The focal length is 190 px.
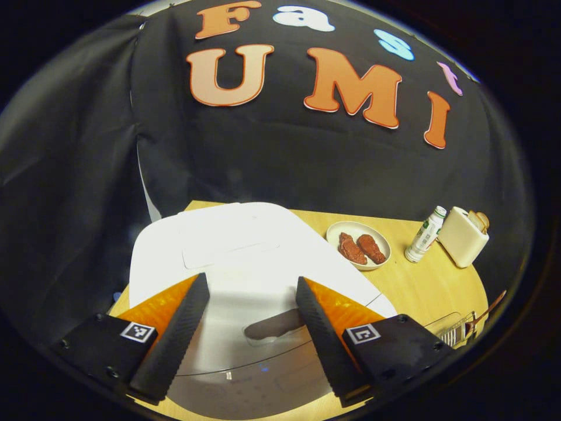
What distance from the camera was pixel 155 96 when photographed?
0.467 meters

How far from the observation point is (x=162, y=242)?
0.614ft

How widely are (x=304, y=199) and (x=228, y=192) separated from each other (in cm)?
29.0

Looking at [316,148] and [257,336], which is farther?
[316,148]

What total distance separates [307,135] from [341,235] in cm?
36.4

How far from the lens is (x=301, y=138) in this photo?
0.566 metres

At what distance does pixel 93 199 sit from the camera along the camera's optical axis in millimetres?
406

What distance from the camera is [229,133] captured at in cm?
56.2

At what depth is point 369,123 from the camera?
0.524m

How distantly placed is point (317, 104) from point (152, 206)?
2.805 ft

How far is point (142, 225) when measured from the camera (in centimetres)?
71.0

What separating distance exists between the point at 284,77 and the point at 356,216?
0.604 m

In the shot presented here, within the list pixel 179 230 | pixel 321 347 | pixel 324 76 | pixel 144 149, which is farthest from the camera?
pixel 144 149

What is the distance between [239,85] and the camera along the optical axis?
465mm

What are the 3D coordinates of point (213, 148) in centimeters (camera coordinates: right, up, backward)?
(-23.1, 25.0, -59.7)

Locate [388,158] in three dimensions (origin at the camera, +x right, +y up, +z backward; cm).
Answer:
(40.7, 21.5, -58.7)

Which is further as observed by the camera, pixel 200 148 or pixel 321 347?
pixel 200 148

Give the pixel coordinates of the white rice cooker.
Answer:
(252, 251)
